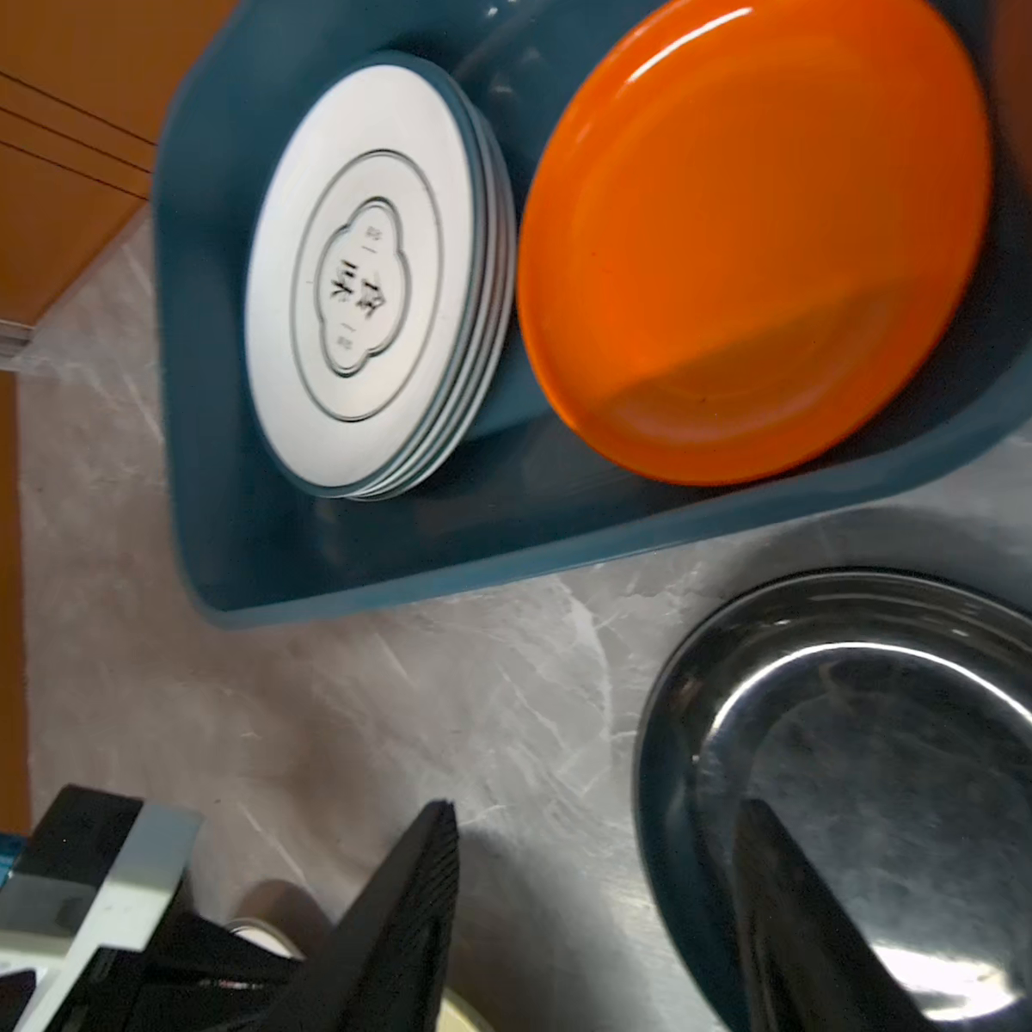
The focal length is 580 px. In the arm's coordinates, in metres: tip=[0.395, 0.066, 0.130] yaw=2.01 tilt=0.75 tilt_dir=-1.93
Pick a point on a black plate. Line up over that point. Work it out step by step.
Black plate: pixel (999, 811)
Spot straight below the gripper: (770, 683)
Offset right in the picture: about 0.059 m
Offset up in the picture: about -0.024 m
Picture right, in the arm's axes = (cos(yaw), sin(yaw)) = (cos(2.01), sin(2.01)) = (-0.425, 0.905)
Picture up, in the arm's axes = (-sin(yaw), cos(yaw)) = (-0.905, -0.425)
Move = offset right * picture right + offset up * picture up = 0.059 * (-0.425, 0.905) + (-0.024) * (-0.905, -0.425) = (-0.003, 0.064) m
Target = tip + move = (0.395, 0.066) + (-0.003, 0.064) = (0.392, 0.130) m
Length of the move = sqrt((-0.003)^2 + 0.064^2) = 0.064 m
Lined up before moving (within 0.02 m)? 0.064 >= 0.02, so no
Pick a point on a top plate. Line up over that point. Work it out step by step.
Top plate: pixel (758, 205)
Spot straight below the gripper: (770, 683)
Offset right in the picture: about 0.000 m
Offset up in the picture: about 0.145 m
Picture right, in the arm's axes = (cos(yaw), sin(yaw)) = (cos(2.01), sin(2.01)) = (-0.425, 0.905)
Picture up, in the arm's axes = (-sin(yaw), cos(yaw)) = (-0.905, -0.425)
Move = offset right * picture right + offset up * picture up = 0.000 * (-0.425, 0.905) + 0.145 * (-0.905, -0.425) = (-0.131, -0.062) m
Target = tip + move = (0.395, 0.066) + (-0.131, -0.062) = (0.264, 0.004) m
Length of the move = sqrt((-0.131)^2 + (-0.062)^2) = 0.145 m
Lined up before moving (within 0.02 m)? 0.145 >= 0.02, so no
